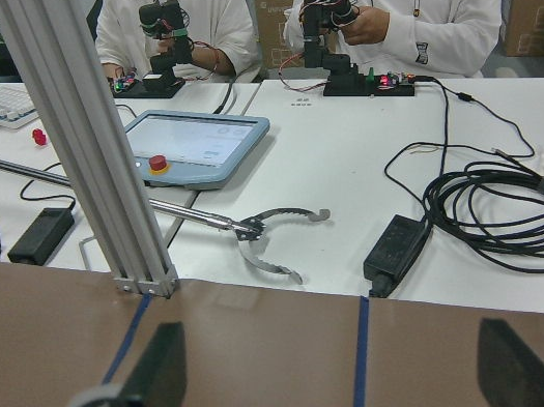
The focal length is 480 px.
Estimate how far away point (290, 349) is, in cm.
46.7
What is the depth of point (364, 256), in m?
0.66
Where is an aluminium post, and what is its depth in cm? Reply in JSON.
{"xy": [75, 117], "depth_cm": 41.2}
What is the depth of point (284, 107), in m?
1.03
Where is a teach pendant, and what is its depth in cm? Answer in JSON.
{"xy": [193, 143], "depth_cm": 88.3}
